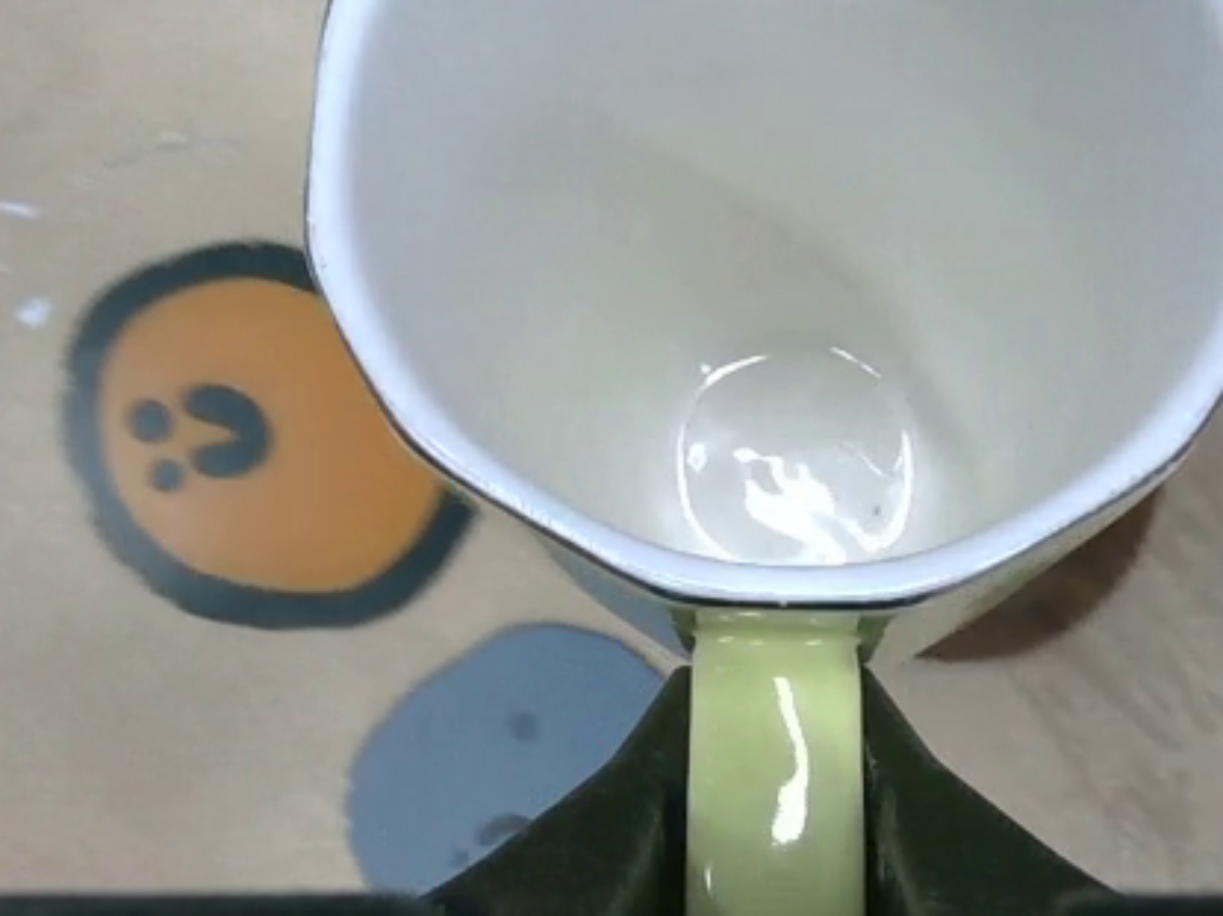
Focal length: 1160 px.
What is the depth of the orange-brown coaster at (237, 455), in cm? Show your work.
Physical span ~ 8.8 cm
Edge pixels: (127, 280), (351, 623)
Apparent span = sqrt((351 - 127)**2 + (623 - 280)**2) = 410 px
Distance from the camera = focal length * physical span / apparent span = 1160 * 8.8 / 410 = 24.9 cm
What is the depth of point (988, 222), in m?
0.140
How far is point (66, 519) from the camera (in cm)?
25.0
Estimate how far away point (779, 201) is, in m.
0.151
